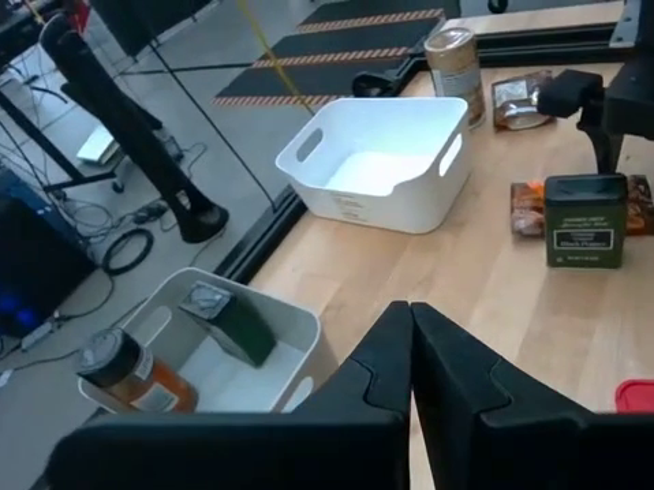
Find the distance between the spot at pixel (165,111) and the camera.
3573 mm
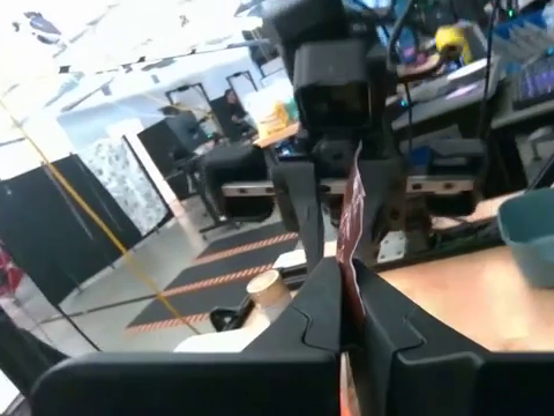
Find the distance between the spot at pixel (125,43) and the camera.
4431 mm
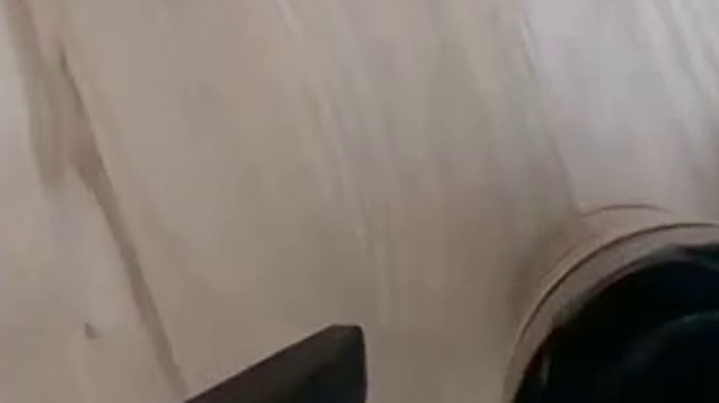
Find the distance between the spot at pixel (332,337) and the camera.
102 mm
